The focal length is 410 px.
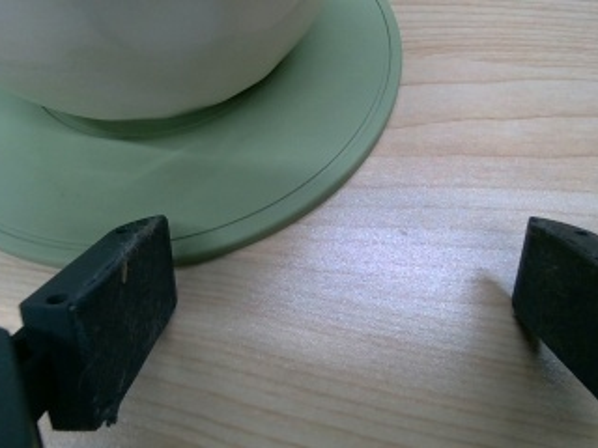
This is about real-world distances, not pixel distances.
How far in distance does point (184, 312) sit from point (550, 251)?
8.1cm

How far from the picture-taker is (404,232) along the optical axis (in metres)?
0.11

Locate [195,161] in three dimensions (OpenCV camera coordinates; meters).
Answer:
(-0.029, -0.017, 0.113)

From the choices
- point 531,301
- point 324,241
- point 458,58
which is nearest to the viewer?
point 531,301

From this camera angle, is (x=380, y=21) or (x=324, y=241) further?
(x=380, y=21)

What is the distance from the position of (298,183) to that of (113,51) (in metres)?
0.05

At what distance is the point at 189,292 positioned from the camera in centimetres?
10.1

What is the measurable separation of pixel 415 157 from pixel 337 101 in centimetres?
2.9

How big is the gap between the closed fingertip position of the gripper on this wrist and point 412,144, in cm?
3.8

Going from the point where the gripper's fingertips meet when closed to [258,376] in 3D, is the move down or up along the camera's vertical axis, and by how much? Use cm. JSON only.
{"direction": "down", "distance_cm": 2.8}

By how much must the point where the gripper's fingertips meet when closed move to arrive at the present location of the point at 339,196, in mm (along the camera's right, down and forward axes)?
(-1, -14, 0)

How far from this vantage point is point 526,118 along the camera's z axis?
0.12 meters

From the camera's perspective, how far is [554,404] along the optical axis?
88mm

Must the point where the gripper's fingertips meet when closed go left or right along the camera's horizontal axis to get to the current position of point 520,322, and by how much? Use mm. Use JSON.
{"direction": "right", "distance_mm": 42}

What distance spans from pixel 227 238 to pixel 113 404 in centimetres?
4.7

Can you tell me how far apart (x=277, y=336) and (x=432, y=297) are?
39 mm

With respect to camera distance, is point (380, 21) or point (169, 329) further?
point (380, 21)

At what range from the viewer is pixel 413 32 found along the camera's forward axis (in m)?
0.14

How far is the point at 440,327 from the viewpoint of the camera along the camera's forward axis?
96 millimetres

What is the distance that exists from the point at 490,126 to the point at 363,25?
2.14 inches

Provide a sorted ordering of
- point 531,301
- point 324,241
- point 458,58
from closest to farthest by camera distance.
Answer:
1. point 531,301
2. point 324,241
3. point 458,58

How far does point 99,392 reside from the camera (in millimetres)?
63

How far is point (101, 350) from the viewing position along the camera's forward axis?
6.3 cm

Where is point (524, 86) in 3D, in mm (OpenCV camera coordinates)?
(74, -45, 130)

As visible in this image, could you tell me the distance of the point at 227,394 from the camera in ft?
0.30

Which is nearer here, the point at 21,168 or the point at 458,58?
the point at 21,168

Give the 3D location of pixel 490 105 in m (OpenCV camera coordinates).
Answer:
(0.061, -0.038, 0.127)
